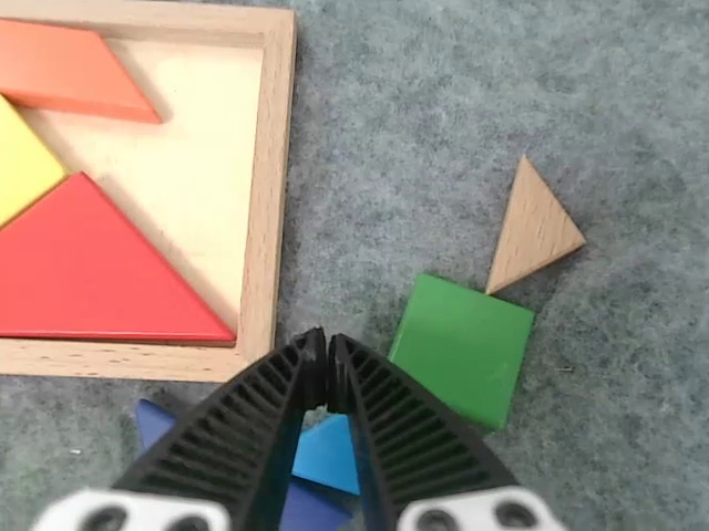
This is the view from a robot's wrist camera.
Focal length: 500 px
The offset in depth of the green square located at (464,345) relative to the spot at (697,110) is -3cm.
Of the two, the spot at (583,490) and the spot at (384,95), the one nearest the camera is the spot at (583,490).
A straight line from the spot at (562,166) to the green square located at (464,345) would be 7cm long.
